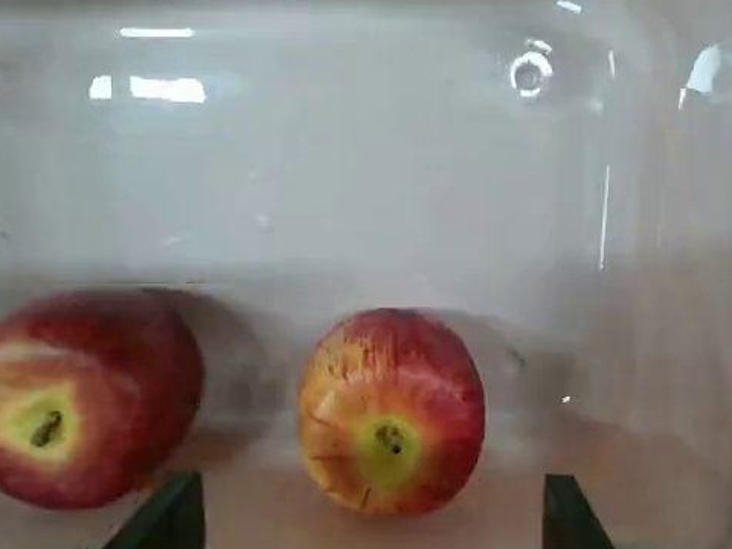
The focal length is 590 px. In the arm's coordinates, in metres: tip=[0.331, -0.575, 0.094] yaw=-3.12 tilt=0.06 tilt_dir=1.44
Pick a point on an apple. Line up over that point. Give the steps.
Apple: at (389, 407)
Spot straight below the gripper: (384, 437)
Offset right in the image ≈ 0.001 m
Offset up in the image ≈ 0.010 m
Image right, in the arm's axes = (cos(yaw), sin(yaw)) = (cos(-3.12), sin(-3.12)) = (-1.000, -0.022)
Image up, in the arm's axes = (-sin(yaw), cos(yaw)) = (0.022, -1.000)
Move = offset right × image right + offset up × image up = 0.001 × (-1.000, -0.022) + 0.010 × (0.022, -1.000) = (-0.001, -0.010) m
New position = tip + move = (0.331, -0.575) + (-0.001, -0.010) = (0.330, -0.585) m
Length of the move = √((-0.001)² + (-0.010)²) = 0.010 m
Lined up to begin with (within 0.02 m)? 0.010 < 0.02, so yes
